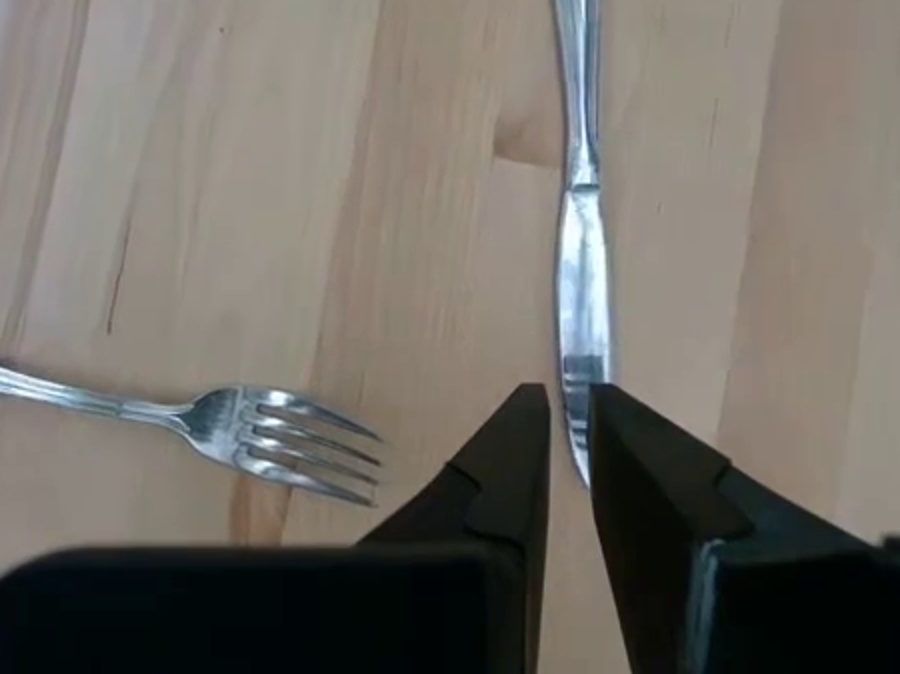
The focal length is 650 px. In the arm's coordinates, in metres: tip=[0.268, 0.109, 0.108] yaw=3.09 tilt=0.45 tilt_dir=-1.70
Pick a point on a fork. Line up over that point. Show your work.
Fork: pixel (243, 423)
Spot straight below the gripper: (523, 398)
Gap right in the image ≈ -0.092 m
Gap up in the image ≈ -0.009 m
Image right, in the arm's axes = (cos(yaw), sin(yaw)) = (cos(3.09), sin(3.09)) = (-0.999, 0.052)
Image up, in the arm's axes = (-sin(yaw), cos(yaw)) = (-0.052, -0.999)
Move = gap right · image right + gap up · image up = -0.092 · (-0.999, 0.052) + (-0.009) · (-0.052, -0.999) = (0.092, 0.004) m
Target = tip + move = (0.268, 0.109) + (0.092, 0.004) = (0.360, 0.113) m
Distance to move = √(0.092² + 0.004²) = 0.092 m
Lined up before moving (within 0.02 m)? 0.092 ≥ 0.02, so no
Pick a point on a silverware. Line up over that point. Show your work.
Silverware: pixel (585, 363)
Spot straight below the gripper: (523, 398)
Gap right in the image ≈ 0.020 m
Gap up in the image ≈ 0.012 m
Image right, in the arm's axes = (cos(yaw), sin(yaw)) = (cos(3.09), sin(3.09)) = (-0.999, 0.052)
Image up, in the arm's axes = (-sin(yaw), cos(yaw)) = (-0.052, -0.999)
Move = gap right · image right + gap up · image up = 0.020 · (-0.999, 0.052) + 0.012 · (-0.052, -0.999) = (-0.021, -0.011) m
Target = tip + move = (0.268, 0.109) + (-0.021, -0.011) = (0.247, 0.098) m
Distance to move = √((-0.021)² + (-0.011)²) = 0.024 m
Lined up before moving (within 0.02 m)? 0.024 ≥ 0.02, so no
